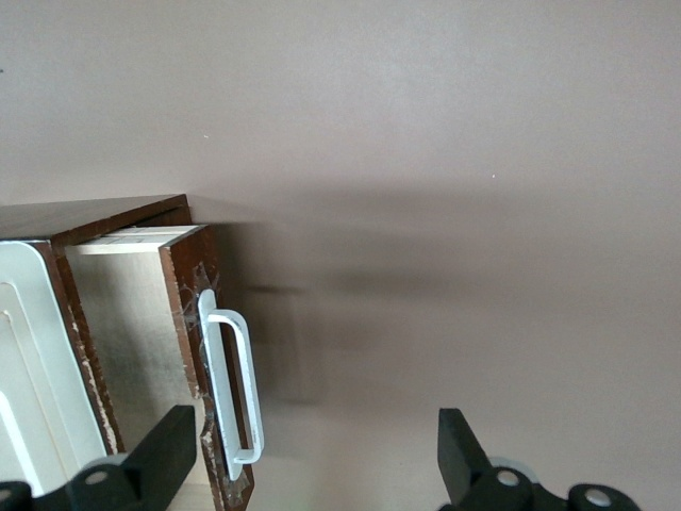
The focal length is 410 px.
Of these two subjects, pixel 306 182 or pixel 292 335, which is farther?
pixel 292 335

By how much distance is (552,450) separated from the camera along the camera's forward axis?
556 millimetres

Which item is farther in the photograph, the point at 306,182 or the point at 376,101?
the point at 306,182

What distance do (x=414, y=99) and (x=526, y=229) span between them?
19.1 cm

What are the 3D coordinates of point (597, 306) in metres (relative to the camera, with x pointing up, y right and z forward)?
(-0.052, 0.299, 0.484)

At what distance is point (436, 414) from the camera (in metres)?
0.563

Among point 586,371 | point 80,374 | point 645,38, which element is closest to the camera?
point 80,374

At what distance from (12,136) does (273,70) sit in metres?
0.353

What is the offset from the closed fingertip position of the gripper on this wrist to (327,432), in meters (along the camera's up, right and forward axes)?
(-0.197, -0.012, 0.437)

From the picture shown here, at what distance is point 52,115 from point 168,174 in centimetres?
15.8

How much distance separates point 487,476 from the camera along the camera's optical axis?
4.15 inches

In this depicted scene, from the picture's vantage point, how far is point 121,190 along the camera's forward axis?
52.2cm

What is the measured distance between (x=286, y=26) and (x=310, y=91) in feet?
0.225

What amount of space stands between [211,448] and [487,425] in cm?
36.6

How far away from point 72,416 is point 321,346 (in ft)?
0.950

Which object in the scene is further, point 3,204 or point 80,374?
point 3,204

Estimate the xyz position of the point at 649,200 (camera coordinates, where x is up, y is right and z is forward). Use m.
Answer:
(0.065, 0.328, 0.440)

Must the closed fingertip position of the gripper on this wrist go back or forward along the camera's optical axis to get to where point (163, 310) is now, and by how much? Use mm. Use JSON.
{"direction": "forward", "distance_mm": 209}

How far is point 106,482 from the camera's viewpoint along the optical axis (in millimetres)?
99

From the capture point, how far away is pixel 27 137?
0.516 m

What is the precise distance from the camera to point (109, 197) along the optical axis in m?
0.528

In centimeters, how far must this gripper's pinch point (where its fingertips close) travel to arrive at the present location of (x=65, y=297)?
27.1

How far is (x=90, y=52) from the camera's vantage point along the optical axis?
0.471 metres

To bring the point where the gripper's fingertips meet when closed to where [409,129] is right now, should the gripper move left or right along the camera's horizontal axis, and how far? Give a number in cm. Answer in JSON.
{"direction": "right", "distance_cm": 8.3}

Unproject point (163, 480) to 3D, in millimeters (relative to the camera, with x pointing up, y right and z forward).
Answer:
(-65, -54, 121)

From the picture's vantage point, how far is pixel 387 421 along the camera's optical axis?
1.897 feet

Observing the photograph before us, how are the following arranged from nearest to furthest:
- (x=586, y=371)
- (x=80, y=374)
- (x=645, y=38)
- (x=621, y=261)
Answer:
(x=80, y=374) → (x=645, y=38) → (x=621, y=261) → (x=586, y=371)
